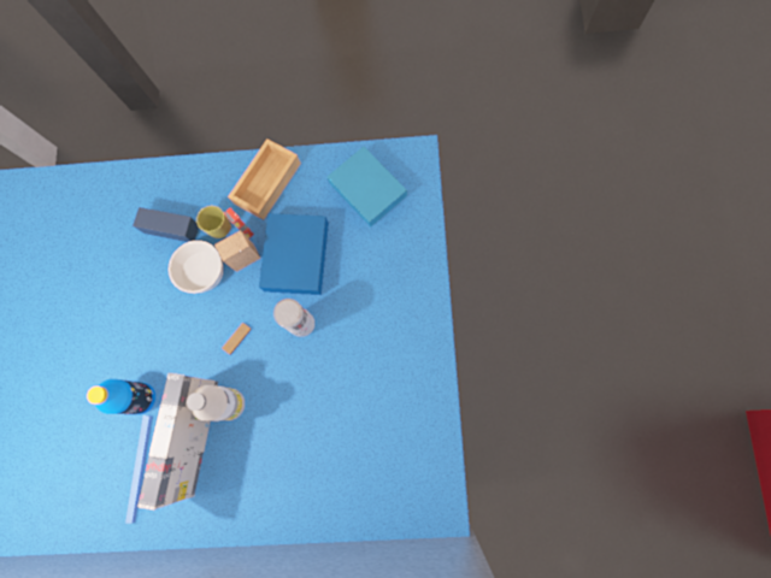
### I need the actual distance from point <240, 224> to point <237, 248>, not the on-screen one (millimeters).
55

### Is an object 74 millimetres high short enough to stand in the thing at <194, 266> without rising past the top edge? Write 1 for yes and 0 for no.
0

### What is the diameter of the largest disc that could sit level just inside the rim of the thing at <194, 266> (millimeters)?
105

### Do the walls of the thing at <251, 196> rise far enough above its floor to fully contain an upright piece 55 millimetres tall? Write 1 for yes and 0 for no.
0

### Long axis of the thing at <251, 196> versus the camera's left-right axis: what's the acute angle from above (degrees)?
60

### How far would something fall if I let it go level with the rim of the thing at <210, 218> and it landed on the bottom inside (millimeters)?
53

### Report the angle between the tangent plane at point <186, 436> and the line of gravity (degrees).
0

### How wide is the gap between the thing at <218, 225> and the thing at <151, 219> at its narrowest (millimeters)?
17

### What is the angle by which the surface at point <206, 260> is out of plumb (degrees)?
89

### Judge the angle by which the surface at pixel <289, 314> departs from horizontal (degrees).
1

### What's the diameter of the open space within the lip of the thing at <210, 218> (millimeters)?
55

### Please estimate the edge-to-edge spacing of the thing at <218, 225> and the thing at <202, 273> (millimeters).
21

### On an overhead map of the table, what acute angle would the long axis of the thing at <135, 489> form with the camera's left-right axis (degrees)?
86

